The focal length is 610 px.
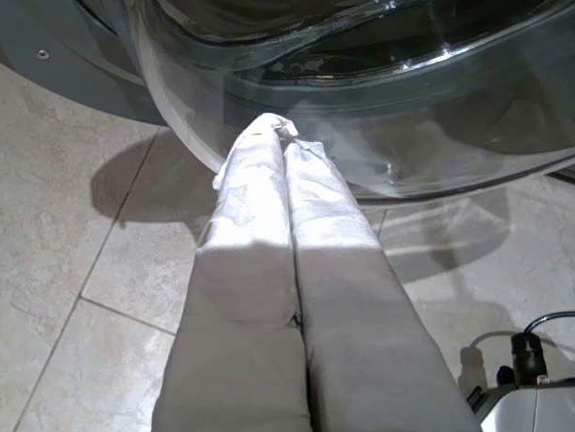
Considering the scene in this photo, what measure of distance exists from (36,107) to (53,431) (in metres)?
0.44

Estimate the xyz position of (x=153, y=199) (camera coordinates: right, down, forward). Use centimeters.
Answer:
(-18.4, -2.3, 81.6)

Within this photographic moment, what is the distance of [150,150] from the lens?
0.84 metres

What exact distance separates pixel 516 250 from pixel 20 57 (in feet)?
2.27

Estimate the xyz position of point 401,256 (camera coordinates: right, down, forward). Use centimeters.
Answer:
(14.8, 5.2, 82.7)

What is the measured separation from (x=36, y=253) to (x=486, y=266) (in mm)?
594

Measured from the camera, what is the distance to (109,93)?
0.40m

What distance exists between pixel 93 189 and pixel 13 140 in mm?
143

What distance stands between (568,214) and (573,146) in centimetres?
54.5

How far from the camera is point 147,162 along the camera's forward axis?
32.83 inches

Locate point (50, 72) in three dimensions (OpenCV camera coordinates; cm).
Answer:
(-15.2, -9.2, 37.1)

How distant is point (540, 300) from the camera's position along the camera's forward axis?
0.82 metres

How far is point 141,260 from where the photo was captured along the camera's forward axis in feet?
2.58

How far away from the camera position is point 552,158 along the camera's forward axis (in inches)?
14.84

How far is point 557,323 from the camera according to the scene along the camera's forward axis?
32.06 inches

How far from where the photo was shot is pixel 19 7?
30.7 centimetres

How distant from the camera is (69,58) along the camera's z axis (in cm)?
36.1
